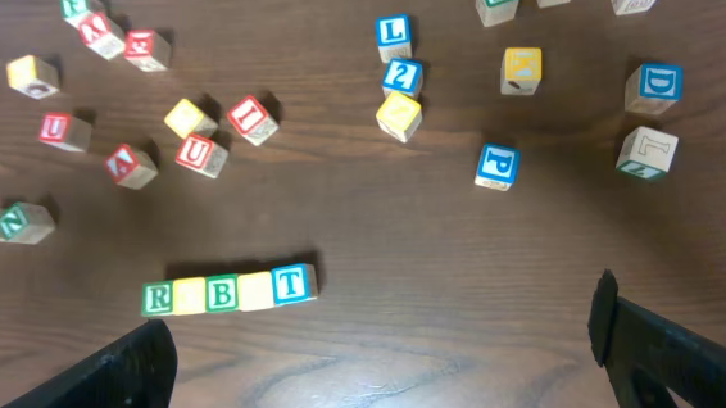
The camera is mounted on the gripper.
[INFO] spatial distance the spot at (x=409, y=37) to the spot at (x=313, y=359) (cm): 30.0
[INFO] camera depth of the spot at (x=313, y=359) (cm): 36.6
[INFO] camera range to the spot at (x=239, y=182) (cm): 40.9
[INFO] camera-nearest of the spot at (x=531, y=291) and the spot at (x=3, y=403): spot at (x=531, y=291)
[INFO] the spot at (x=409, y=37) observed depth (cm): 37.5
[INFO] the spot at (x=718, y=99) to the spot at (x=531, y=291) straight line (cm): 23.4
